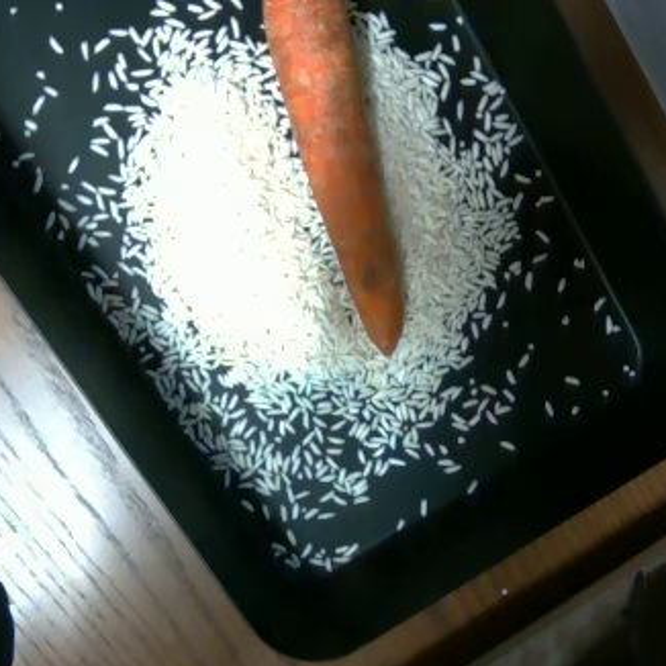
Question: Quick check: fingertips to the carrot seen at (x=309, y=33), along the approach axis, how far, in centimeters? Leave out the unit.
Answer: 15.8

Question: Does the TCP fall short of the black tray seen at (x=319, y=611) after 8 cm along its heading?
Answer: yes

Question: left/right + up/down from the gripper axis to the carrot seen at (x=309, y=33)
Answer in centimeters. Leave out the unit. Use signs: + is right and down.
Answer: [-0.2, -7.5]

